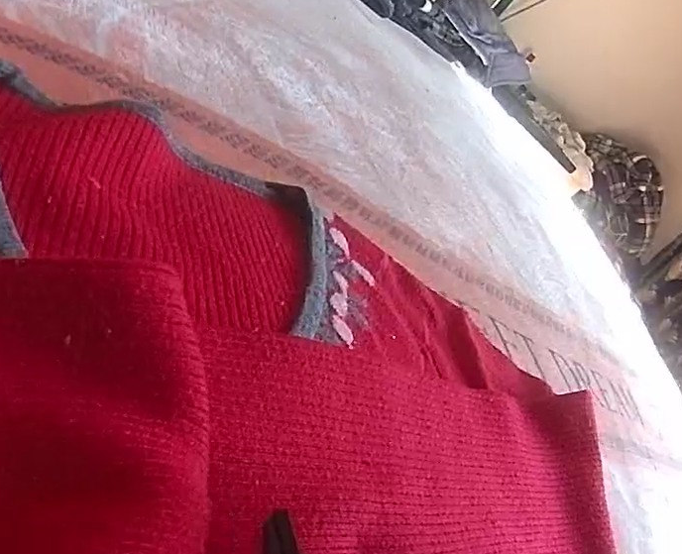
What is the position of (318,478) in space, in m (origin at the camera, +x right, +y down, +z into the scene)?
(-0.005, 0.058, 0.170)

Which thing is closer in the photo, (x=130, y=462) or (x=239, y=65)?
(x=130, y=462)

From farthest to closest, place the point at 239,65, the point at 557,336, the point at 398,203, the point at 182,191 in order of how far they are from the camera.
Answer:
the point at 557,336 → the point at 398,203 → the point at 239,65 → the point at 182,191

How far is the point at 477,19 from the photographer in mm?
1293

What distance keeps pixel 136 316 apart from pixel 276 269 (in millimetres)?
106

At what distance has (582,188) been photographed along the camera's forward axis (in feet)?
6.314

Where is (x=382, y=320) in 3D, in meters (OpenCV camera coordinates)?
(0.018, 0.018, 0.264)

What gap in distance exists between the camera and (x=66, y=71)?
0.777 ft

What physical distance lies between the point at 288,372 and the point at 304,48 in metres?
0.403

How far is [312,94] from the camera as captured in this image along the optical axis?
441mm

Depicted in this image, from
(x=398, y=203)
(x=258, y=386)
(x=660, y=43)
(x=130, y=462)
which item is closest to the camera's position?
(x=130, y=462)

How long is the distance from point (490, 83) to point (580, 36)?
0.827 m

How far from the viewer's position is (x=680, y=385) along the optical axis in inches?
90.51

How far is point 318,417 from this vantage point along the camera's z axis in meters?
0.186

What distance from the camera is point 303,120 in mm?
384

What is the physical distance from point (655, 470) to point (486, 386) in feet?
1.067

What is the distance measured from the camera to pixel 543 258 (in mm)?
612

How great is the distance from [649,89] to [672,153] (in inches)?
16.23

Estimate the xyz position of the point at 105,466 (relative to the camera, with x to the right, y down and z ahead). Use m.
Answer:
(-0.043, 0.035, 0.103)

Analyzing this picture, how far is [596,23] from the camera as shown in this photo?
190.4cm

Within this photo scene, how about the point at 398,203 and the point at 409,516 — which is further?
the point at 398,203

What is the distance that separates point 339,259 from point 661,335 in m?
2.641

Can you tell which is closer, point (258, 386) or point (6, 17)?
point (258, 386)
